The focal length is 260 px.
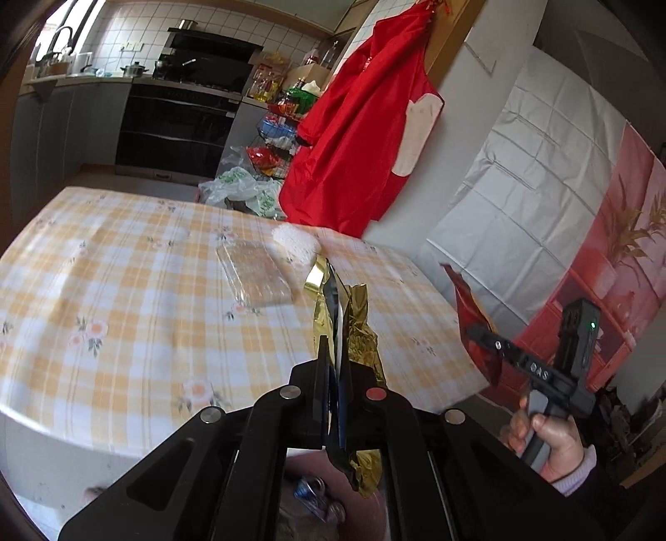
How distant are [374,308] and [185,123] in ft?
6.152

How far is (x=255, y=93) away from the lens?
5.176 ft

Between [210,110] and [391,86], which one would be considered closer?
[391,86]

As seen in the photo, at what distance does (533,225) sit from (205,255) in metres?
1.061

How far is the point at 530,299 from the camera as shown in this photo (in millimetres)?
789

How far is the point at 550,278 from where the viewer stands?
72.6 centimetres

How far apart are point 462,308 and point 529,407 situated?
0.144 m

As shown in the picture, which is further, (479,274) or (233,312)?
(479,274)

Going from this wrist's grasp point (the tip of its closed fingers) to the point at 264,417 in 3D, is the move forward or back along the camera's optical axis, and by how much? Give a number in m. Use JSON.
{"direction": "back", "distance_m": 0.066}

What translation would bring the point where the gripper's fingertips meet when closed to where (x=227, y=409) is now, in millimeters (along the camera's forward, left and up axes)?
(132, 124, -126)

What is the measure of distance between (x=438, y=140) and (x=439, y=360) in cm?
68.3

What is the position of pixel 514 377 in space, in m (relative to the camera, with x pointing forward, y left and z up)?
(0.875, -0.833, -0.457)

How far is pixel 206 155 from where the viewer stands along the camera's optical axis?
165.4 centimetres

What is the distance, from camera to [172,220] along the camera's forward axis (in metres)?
0.498

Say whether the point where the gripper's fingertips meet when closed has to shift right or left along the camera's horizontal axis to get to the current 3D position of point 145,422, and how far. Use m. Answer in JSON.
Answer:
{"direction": "left", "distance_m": 0.205}

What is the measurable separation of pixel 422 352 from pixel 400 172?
20.14 inches

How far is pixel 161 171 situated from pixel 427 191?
6.226ft

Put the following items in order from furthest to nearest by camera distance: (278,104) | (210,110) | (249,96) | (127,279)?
(249,96) > (210,110) > (278,104) > (127,279)

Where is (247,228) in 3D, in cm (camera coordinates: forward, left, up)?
(61.8, 21.2, 12.1)

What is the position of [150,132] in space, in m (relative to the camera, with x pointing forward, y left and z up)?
(1.326, 1.342, 1.076)

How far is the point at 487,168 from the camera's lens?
79.3 centimetres

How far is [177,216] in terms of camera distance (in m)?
0.519

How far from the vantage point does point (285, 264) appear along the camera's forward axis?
0.566 meters

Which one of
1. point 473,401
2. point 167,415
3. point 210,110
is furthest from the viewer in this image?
point 210,110

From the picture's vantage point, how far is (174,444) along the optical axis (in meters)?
0.049

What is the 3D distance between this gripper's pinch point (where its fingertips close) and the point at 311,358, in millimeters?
276

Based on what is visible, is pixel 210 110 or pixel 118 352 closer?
pixel 118 352
